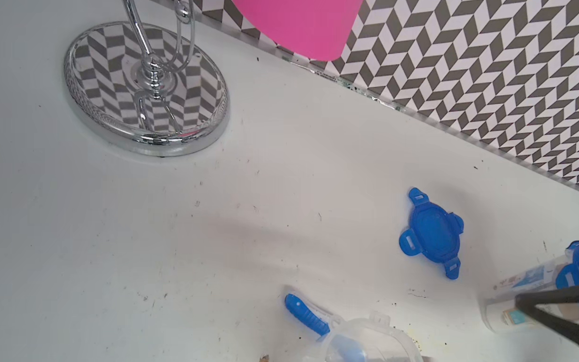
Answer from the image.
How far back from the lens is the spot at (308, 330) (inches)? Leave out the unit.
12.3
How much distance separates the camera from the blue toothbrush located at (305, 314) (inches)? Leave out the unit.
12.3
Distance, the spot at (485, 189) to the spot at (102, 145) (inches)? Leave out the unit.
21.2
Any idea how far the loose lid located at (432, 233) is from the spot at (357, 236) (inches)? Leave out the unit.
4.5
